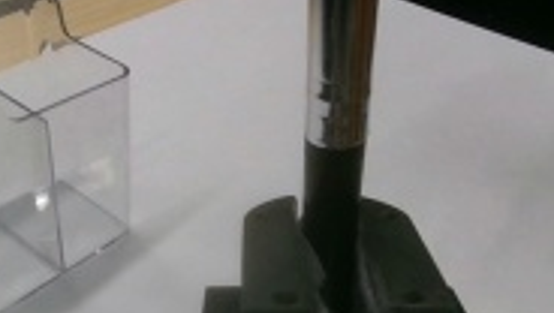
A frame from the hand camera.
- For this image, determine the depth of pixel (374,197). Round it. Tell me briefly.
- Pixel (374,197) sits 0.36 metres from the camera.
- Estimate the distance between the camera and pixel (40,158). Round it. Tell me briefly.
- The depth of pixel (40,158) is 0.24 metres.
- So how far away from us is pixel (513,290) in this picture? Round it. Tell me briefly.
- Pixel (513,290) is at a depth of 0.31 metres.
- Tell me: pixel (525,260) or pixel (191,112), which is nearer the camera? Use a full sentence.
- Between pixel (525,260) and pixel (191,112), the one closer to the camera is pixel (525,260).
- I'd like the distance from the camera to pixel (296,142). Round it. Tell me briefly.
- The image puts pixel (296,142) at a depth of 0.39 metres.
- Please report the distance between the lens and pixel (413,164). Round it. Tell me briefly.
- Pixel (413,164) has a depth from the camera of 0.39 metres.
